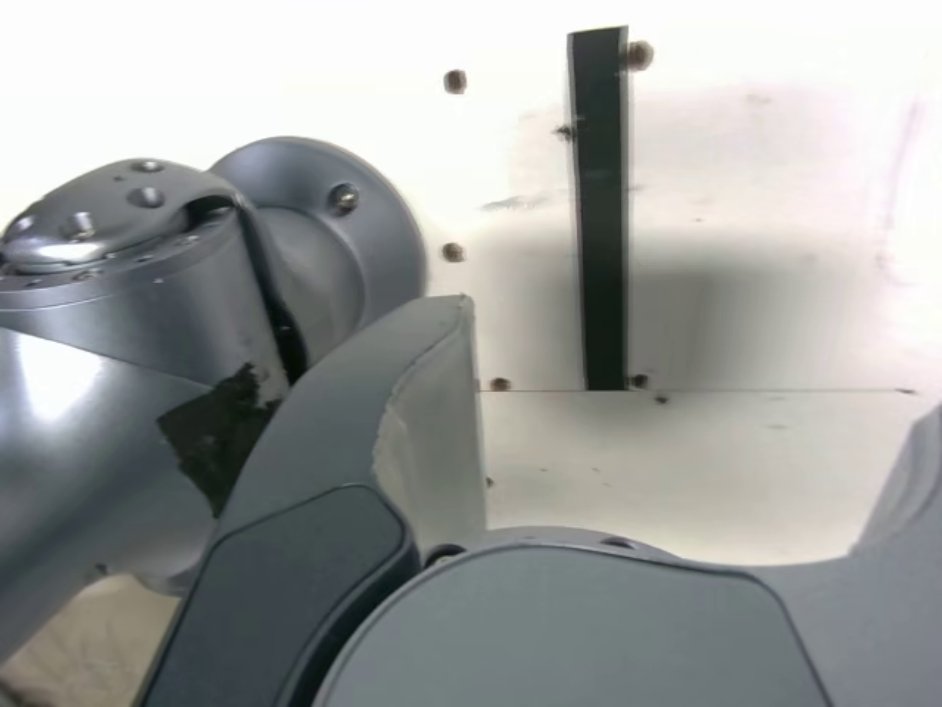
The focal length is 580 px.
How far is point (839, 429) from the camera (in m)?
0.261
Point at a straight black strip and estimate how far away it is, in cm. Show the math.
Location: (599, 206)
Opposite edges: (598, 30), (598, 389)
Apparent span = 389 − 30 = 359 px
True span ≈ 14.8 cm
Distance from the camera = focal length × true span ÷ apparent span = 580 × 14.8 ÷ 359 = 23.9 cm
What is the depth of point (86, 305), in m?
0.131
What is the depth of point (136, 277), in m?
0.134
